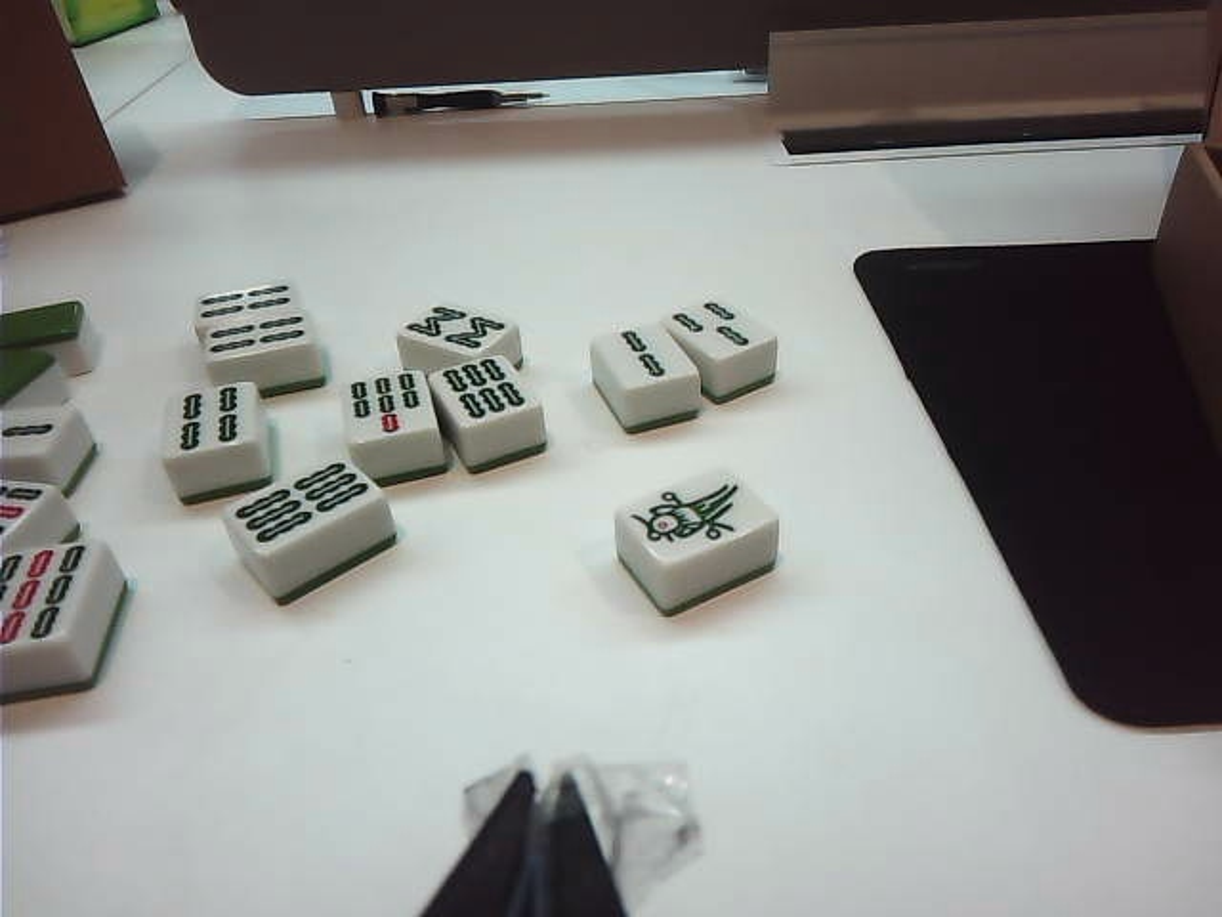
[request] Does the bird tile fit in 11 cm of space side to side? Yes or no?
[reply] Yes
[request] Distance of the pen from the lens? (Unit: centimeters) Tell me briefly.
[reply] Maybe 68.9 cm.
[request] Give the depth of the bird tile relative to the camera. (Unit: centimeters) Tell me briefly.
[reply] The bird tile sits about 26.0 cm away.
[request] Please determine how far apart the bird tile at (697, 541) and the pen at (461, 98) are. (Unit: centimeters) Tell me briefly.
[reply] Somewhere around 55.2 cm.
